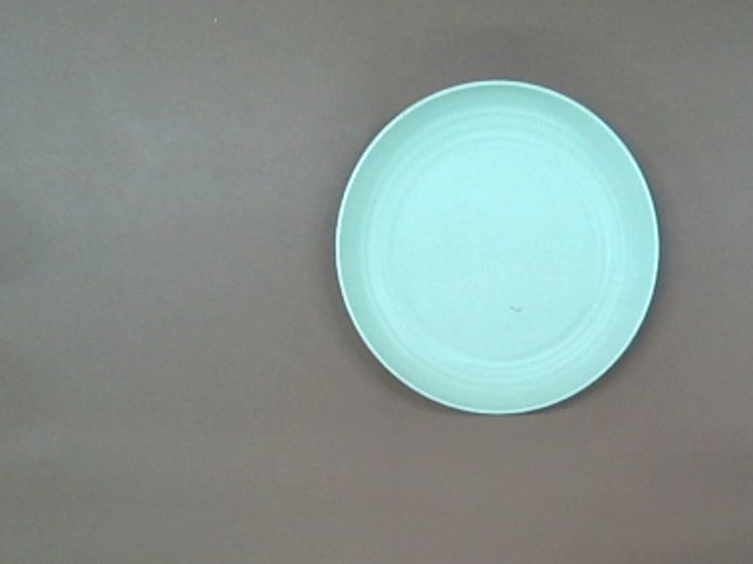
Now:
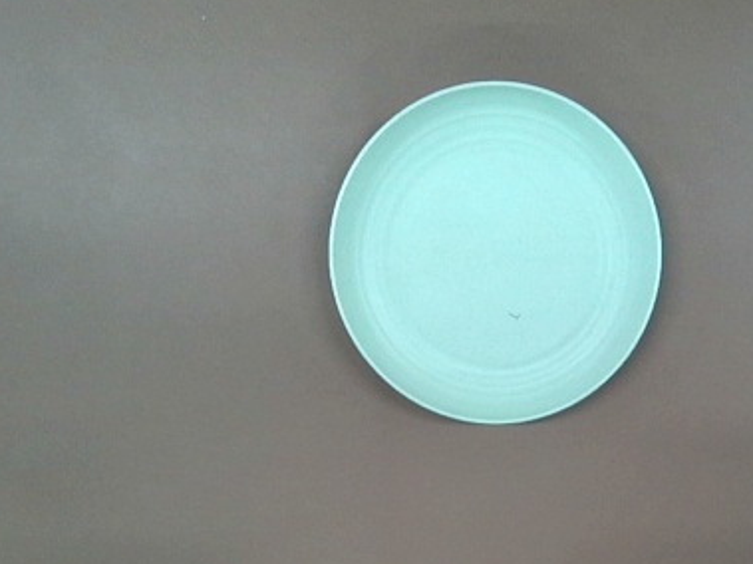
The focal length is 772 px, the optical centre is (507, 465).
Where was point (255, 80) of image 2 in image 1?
[265, 80]
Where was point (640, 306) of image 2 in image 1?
[638, 300]
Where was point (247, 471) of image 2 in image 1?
[254, 461]
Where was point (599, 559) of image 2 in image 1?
[599, 548]
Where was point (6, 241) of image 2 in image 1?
[22, 236]
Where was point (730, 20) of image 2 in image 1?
[724, 22]
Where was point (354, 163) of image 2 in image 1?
[361, 160]
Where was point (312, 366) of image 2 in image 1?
[319, 358]
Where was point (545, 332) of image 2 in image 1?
[546, 325]
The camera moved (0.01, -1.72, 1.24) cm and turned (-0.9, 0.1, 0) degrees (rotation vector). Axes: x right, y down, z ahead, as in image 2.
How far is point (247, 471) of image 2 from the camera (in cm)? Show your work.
Match in image 1: (254, 461)
Lens distortion: small
With the camera's turn undone = (254, 461) rotated by (0.9, -0.1, 0) degrees = (252, 449)
Disparity in y = 449 − 471 = -22 px
Pixels from centre = 449 − 465 = -16 px
Depth = (focal length × move down − pixels from centre × move ahead) ÷ disparity = (772 × (-1.72) − (-16) × 1.24) ÷ (-22) = (-1327.84 − (-19.84)) ÷ (-22) = -1308 ÷ (-22) = 59.5 cm
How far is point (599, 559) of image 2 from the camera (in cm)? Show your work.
Match in image 1: (599, 548)
Lens distortion: small
With the camera's turn undone = (599, 548) rotated by (0.9, -0.1, 0) degrees = (597, 536)
Disparity in y = 536 − 559 = -23 px
Pixels from centre = 536 − 465 = 71 px
Depth = (focal length × move down − pixels from centre × move ahead) ÷ disparity = (772 × (-1.72) − 71 × 1.24) ÷ (-23) = (-1327.84 − 88.04) ÷ (-23) = -1415.88 ÷ (-23) = 61.6 cm
